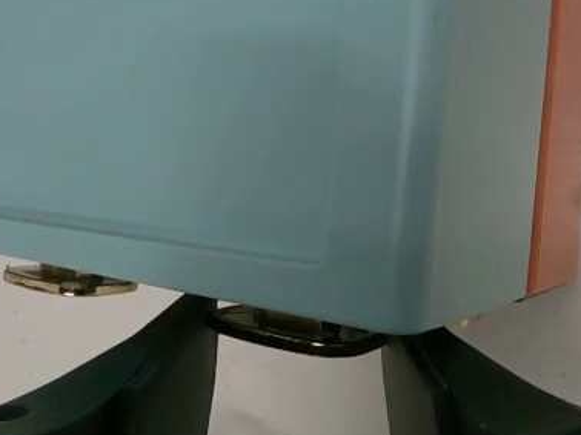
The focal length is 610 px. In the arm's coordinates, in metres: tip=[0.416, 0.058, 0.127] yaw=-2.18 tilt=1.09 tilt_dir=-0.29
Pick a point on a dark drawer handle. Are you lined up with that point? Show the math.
Dark drawer handle: at (291, 329)
Going straight down, the gripper lands at: (301, 294)
Offset right in the picture ≈ 0.010 m
Offset up in the picture ≈ -0.008 m
Picture right, in the arm's axes = (cos(yaw), sin(yaw)) = (cos(-2.18), sin(-2.18)) = (-0.572, -0.820)
Picture up, in the arm's axes = (-sin(yaw), cos(yaw)) = (0.820, -0.572)
Move = offset right · picture right + offset up · picture up = 0.010 · (-0.572, -0.820) + (-0.008) · (0.820, -0.572) = (-0.012, -0.004) m
Goal = tip + move = (0.416, 0.058) + (-0.012, -0.004) = (0.404, 0.054) m
Length of the move = √((-0.012)² + (-0.004)²) = 0.013 m
Lined up (within 0.02 m)? 0.013 < 0.02, so yes
